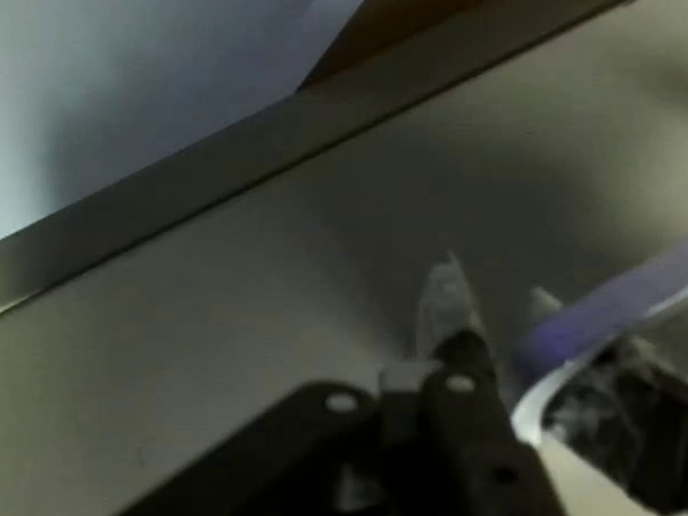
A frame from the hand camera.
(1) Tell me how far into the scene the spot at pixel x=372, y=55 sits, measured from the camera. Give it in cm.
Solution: About 37.1 cm.
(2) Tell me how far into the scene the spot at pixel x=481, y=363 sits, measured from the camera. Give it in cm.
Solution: About 13.9 cm.
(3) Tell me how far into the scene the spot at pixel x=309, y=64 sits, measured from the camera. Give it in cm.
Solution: About 36.4 cm.
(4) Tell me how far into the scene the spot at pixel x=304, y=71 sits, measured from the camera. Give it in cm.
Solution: About 36.5 cm.
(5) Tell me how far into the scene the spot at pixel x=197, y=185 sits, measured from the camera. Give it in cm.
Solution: About 33.3 cm.
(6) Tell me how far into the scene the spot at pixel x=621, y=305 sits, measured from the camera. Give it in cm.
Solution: About 15.1 cm.
